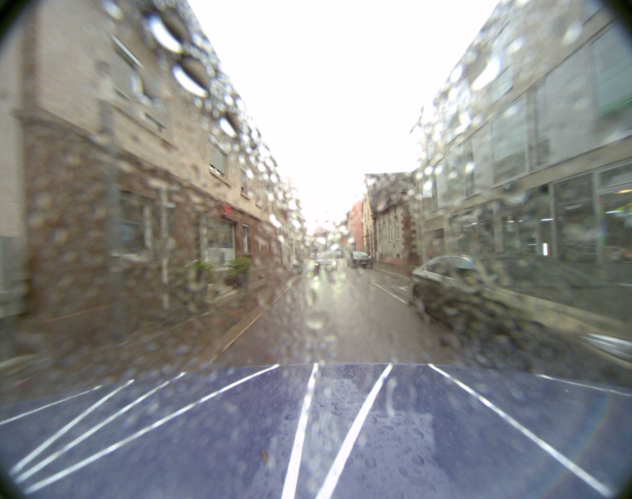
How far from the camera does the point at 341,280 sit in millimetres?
12567

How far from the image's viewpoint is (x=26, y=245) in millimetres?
2971

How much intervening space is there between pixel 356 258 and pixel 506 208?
11.8 meters

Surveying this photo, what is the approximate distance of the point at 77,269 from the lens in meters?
3.46

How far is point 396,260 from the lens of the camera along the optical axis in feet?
70.0

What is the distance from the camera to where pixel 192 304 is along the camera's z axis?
5.20 meters

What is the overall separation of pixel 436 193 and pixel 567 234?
797 centimetres

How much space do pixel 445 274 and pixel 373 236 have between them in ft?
81.8

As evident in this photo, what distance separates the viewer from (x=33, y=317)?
300cm

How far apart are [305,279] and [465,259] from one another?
329 inches

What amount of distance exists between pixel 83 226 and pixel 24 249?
0.72 m

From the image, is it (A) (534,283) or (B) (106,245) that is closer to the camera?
(B) (106,245)

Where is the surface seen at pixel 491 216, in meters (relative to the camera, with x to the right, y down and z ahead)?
(6.88, -1.40, 8.74)

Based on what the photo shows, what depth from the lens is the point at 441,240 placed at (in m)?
18.2

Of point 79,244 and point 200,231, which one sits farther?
point 200,231

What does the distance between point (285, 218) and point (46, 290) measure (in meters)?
20.0

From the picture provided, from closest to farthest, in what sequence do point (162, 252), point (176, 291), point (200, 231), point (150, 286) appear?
point (150, 286) → point (162, 252) → point (176, 291) → point (200, 231)

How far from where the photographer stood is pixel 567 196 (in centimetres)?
594

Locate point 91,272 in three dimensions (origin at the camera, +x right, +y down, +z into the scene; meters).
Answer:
(-3.73, 0.34, 3.67)

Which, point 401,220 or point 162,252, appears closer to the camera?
point 162,252

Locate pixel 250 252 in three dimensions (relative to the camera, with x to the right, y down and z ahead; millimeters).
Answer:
(-3452, 45, 11416)

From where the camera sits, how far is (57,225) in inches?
127

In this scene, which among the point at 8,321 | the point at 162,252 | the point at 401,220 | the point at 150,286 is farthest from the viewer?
the point at 401,220
